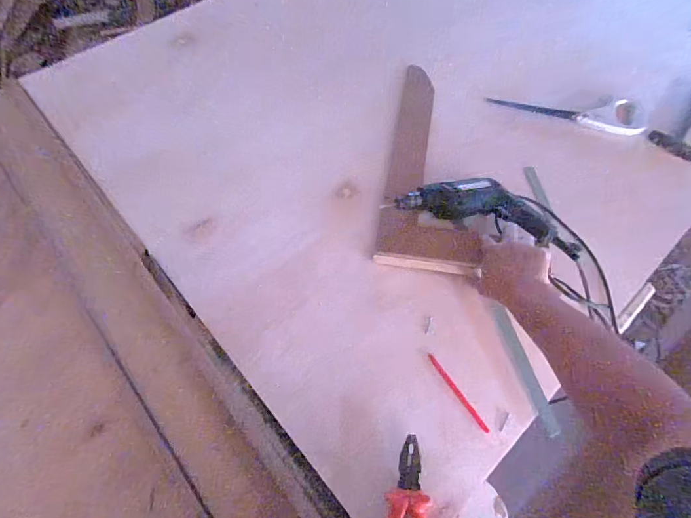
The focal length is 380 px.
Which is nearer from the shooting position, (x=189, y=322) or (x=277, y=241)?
(x=189, y=322)

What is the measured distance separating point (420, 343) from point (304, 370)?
194 millimetres

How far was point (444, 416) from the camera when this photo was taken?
562 millimetres

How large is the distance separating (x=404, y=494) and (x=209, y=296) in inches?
16.84

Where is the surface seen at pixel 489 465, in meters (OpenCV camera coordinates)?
(0.206, 0.297, 0.528)

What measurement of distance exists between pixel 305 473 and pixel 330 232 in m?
0.41

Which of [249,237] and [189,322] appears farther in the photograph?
[249,237]

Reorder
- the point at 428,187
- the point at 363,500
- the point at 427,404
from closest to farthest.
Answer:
1. the point at 363,500
2. the point at 427,404
3. the point at 428,187

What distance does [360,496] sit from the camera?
523 mm

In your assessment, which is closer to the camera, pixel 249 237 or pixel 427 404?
pixel 427 404

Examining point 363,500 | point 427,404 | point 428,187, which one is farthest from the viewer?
point 428,187

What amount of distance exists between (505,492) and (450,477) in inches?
3.03

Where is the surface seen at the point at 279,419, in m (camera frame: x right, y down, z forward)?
(-0.098, 0.240, 0.559)

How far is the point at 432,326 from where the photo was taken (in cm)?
61.3

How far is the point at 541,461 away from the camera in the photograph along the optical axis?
515 millimetres

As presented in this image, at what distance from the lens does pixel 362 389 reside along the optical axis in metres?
0.60

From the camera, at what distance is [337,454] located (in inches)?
21.55

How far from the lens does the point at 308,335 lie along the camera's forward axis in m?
0.65

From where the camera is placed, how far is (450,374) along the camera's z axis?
583 millimetres

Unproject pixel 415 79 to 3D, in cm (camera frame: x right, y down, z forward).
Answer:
(15.6, -39.8, 84.4)

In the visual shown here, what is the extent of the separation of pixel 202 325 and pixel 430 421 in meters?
0.39

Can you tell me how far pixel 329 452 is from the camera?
21.53 inches

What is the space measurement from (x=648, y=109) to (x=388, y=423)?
2.863ft
